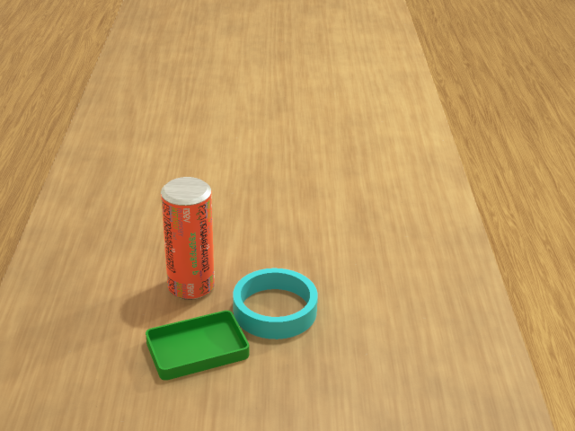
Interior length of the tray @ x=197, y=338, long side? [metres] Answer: 0.091
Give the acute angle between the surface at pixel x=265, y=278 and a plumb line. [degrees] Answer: 1
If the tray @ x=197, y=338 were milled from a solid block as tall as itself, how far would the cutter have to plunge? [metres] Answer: 0.013
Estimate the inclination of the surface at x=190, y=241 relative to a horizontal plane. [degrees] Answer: 90
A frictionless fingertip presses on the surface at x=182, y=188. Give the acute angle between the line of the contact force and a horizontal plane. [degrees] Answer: 90
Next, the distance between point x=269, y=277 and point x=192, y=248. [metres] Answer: 0.103
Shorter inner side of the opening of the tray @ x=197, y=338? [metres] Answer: 0.061
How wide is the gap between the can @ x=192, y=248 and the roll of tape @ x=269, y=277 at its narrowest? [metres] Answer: 0.031
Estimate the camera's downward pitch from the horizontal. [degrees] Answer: 34
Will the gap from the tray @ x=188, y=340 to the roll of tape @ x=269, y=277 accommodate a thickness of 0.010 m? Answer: no
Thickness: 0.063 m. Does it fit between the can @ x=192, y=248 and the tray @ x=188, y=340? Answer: no
